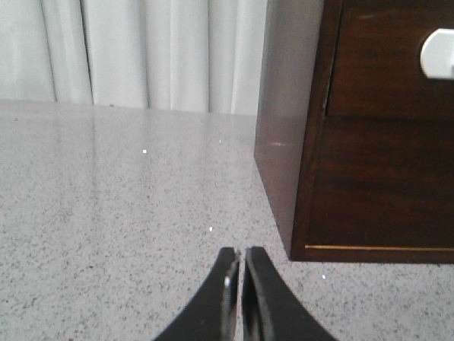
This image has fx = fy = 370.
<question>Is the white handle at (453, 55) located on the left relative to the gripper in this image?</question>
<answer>no</answer>
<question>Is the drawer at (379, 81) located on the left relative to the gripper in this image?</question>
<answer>no</answer>
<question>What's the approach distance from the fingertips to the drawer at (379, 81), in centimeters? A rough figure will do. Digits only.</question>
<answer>16</answer>
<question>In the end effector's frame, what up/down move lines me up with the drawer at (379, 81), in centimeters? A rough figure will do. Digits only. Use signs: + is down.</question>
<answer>-4</answer>
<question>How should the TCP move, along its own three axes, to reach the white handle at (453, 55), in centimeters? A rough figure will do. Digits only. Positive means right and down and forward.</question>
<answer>(14, -5, 15)</answer>
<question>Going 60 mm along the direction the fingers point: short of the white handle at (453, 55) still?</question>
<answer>yes</answer>
